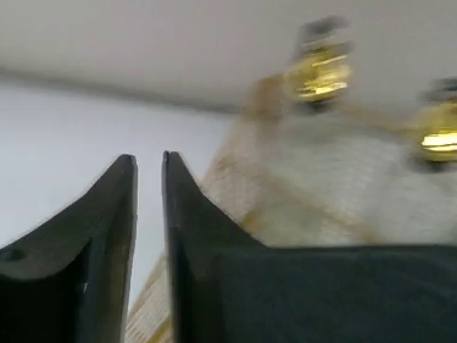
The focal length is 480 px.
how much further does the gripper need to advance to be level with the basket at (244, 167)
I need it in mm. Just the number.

150

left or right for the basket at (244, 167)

right

